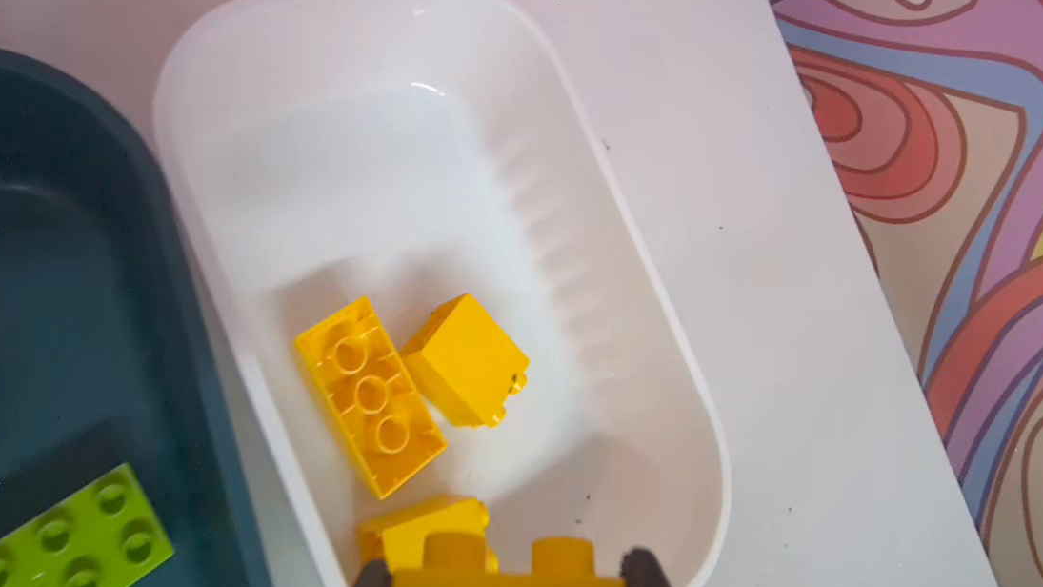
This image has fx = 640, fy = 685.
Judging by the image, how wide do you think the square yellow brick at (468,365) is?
45 mm
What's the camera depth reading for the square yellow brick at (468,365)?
252 mm
